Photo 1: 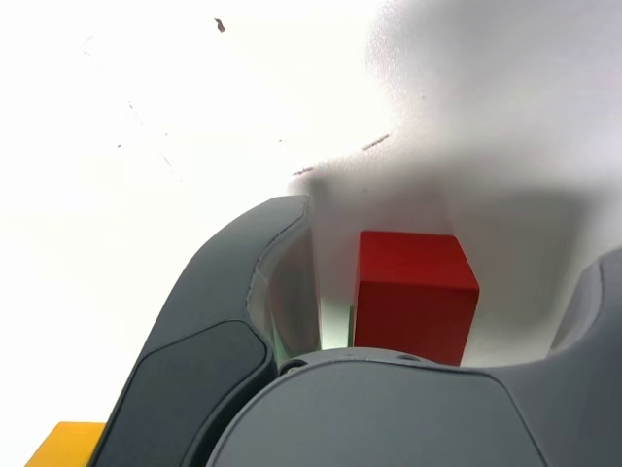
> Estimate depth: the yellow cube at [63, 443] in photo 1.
24.5 cm
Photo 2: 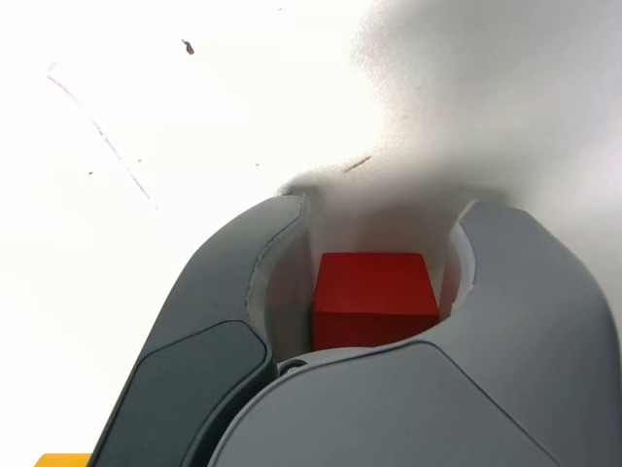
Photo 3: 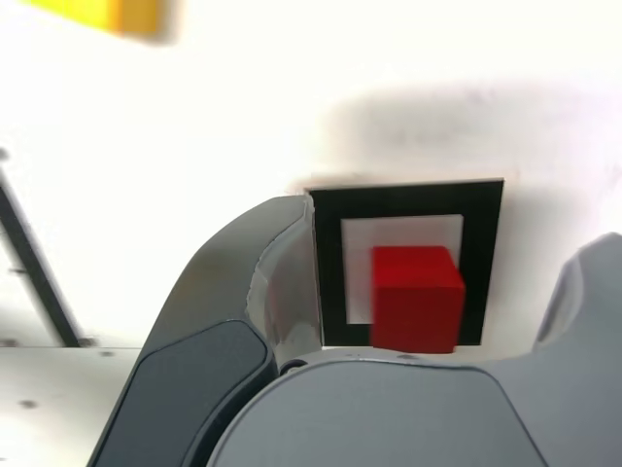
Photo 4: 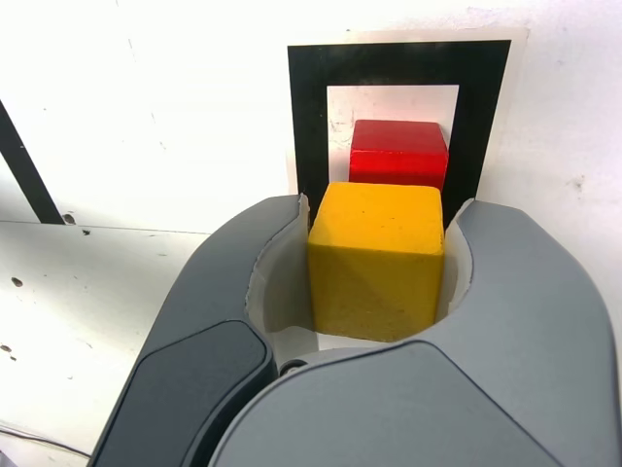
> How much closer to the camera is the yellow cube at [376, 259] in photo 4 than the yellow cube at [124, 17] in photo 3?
3.1 cm
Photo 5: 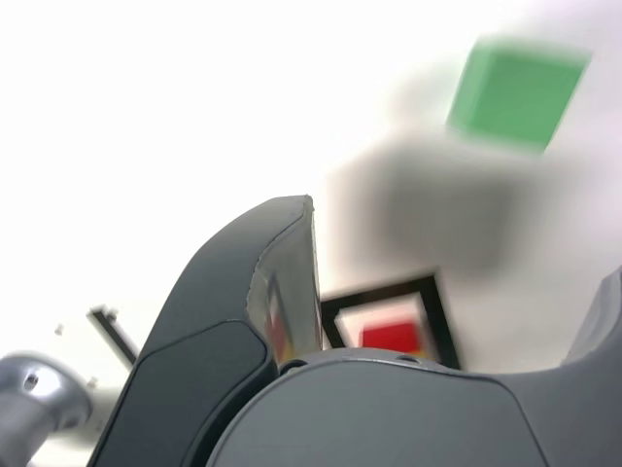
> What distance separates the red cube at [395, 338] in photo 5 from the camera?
28.9 cm
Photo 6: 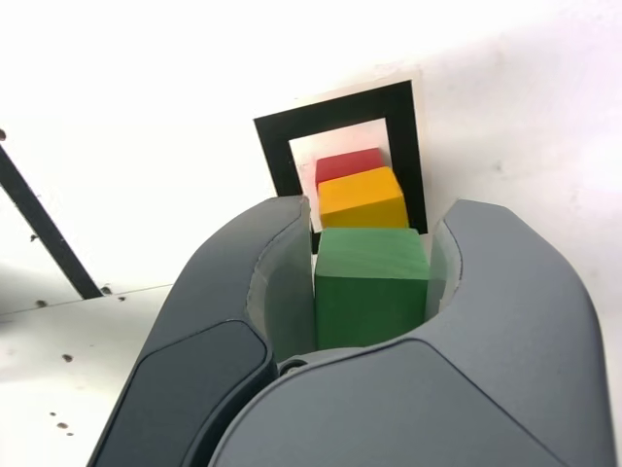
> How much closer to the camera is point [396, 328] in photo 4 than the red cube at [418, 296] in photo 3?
5.5 cm
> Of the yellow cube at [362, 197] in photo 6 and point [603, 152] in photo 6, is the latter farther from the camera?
Yes
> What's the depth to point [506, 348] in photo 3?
23.1 cm
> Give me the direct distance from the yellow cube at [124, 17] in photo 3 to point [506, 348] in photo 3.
25.9 cm
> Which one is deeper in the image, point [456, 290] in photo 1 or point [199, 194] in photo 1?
Point [199, 194] in photo 1
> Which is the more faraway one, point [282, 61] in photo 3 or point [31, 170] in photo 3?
Point [31, 170] in photo 3
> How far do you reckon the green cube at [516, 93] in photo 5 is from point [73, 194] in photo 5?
28.4 cm
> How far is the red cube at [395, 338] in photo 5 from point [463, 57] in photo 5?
19.5 cm
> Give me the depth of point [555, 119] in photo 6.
22.8 cm
